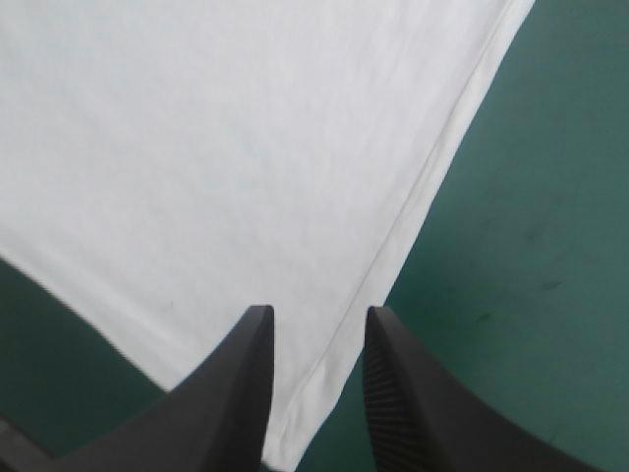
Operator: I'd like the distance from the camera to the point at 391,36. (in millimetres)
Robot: Approx. 229 mm
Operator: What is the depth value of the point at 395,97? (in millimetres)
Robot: Approx. 228 mm
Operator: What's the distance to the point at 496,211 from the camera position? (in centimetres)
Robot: Approx. 22.0 cm
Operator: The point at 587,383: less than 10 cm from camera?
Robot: No
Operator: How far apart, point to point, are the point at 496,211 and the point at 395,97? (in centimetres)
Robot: Approx. 7.0 cm
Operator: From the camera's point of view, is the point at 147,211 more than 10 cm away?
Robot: Yes
